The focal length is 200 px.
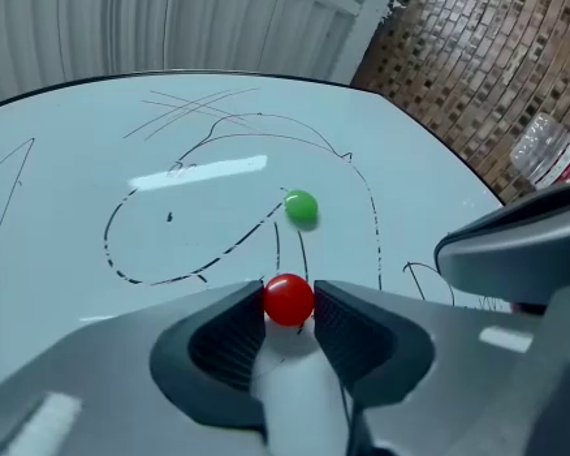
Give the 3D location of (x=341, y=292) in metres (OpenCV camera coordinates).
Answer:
(0.029, 0.034, 0.102)

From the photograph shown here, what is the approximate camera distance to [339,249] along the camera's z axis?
158 millimetres

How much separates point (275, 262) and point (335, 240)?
55 mm

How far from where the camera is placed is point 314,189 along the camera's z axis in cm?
18.7

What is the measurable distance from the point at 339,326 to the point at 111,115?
1.026 feet

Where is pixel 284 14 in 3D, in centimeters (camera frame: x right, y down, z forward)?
(0.1, -151.3, 90.4)

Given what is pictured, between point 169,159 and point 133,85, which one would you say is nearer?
point 169,159

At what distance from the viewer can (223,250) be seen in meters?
0.134

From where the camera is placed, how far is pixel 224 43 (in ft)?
3.177

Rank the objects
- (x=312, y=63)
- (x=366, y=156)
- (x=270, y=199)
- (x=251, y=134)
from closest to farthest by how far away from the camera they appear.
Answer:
(x=270, y=199), (x=251, y=134), (x=366, y=156), (x=312, y=63)

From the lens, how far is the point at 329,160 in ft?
0.723

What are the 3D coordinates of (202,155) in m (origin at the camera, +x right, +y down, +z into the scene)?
(-0.081, -0.068, 0.173)

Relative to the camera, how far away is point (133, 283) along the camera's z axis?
105mm

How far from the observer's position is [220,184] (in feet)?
0.530

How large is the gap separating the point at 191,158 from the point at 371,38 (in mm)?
1592

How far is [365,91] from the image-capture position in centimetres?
46.7

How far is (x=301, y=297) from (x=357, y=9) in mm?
1896

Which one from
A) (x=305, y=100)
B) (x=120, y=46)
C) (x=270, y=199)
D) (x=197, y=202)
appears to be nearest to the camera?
(x=197, y=202)

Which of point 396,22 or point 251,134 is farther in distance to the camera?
point 396,22

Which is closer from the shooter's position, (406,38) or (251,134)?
(251,134)

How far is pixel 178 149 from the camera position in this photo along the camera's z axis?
0.170 metres

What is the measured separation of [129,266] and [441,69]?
140.5cm

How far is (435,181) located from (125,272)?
0.394 metres
